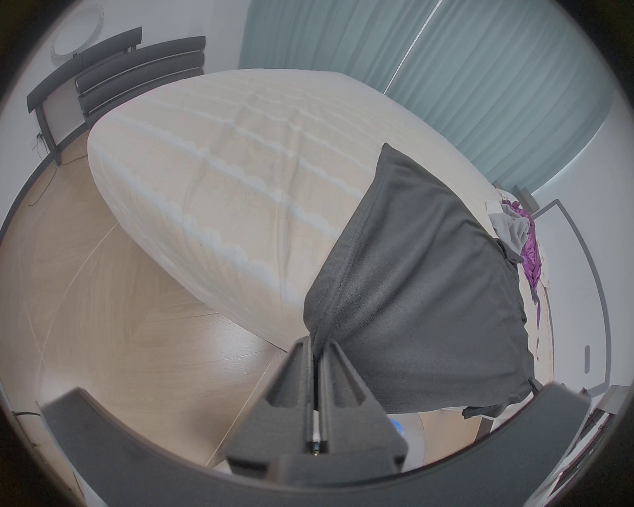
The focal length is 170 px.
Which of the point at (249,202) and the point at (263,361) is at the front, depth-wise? The nearer one is the point at (249,202).
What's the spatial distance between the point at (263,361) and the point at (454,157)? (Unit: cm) Roughly 120.0 cm.
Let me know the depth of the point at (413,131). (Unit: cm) Looks like 53.4 cm.
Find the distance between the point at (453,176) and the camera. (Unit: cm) Depth: 44.7 cm.
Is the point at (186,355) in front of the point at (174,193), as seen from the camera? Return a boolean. False
